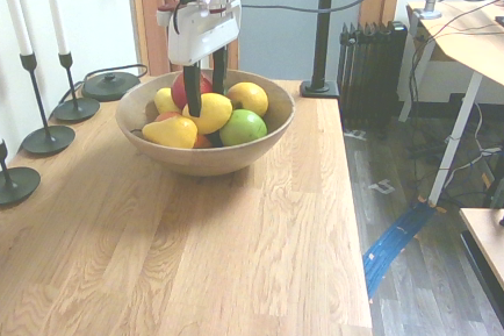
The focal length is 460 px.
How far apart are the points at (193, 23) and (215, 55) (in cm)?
14.6
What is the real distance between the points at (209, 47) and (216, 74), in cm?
9.7
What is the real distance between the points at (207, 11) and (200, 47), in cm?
5.5
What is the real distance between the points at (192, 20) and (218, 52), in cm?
14.7
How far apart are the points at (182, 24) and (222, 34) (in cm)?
12.4
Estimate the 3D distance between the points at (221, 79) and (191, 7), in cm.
17.2
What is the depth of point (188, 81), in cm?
72.6
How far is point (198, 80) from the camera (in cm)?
72.0
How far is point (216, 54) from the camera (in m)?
0.794
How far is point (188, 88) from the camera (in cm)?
73.4
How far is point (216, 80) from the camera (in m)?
0.813
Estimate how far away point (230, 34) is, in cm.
78.7
